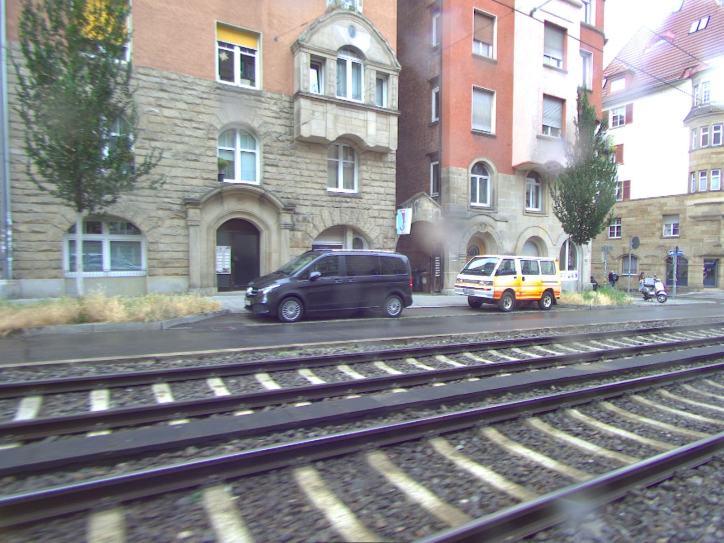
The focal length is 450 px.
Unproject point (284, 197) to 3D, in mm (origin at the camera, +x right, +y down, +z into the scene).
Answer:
(-2843, -2601, 16318)

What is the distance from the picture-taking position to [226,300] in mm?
13634

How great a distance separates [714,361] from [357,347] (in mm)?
5849

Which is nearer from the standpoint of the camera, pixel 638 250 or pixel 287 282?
pixel 287 282

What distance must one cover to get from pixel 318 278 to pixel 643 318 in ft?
31.5

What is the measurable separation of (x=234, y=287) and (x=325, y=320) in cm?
574

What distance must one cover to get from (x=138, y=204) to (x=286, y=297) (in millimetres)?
6140

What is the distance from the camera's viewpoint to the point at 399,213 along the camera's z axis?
60.6 feet

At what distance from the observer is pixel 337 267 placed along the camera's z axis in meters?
12.2

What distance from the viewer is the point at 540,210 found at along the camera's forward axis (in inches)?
929

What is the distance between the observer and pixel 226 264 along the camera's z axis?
15870 mm

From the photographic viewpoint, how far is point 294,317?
11.6 metres

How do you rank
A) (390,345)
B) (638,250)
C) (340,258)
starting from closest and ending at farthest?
(390,345) < (340,258) < (638,250)

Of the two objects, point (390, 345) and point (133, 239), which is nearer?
point (390, 345)

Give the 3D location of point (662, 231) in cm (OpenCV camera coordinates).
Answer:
(2537, -324, 3752)

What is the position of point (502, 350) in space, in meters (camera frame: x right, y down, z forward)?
(2.67, 1.45, 8.44)

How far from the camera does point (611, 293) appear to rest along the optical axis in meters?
19.3

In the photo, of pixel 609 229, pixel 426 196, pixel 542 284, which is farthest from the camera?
pixel 609 229

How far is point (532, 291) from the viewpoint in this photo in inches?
652

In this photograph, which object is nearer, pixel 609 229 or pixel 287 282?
pixel 287 282

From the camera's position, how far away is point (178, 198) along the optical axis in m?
14.5

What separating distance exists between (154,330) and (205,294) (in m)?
2.44

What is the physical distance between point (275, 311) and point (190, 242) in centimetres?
491
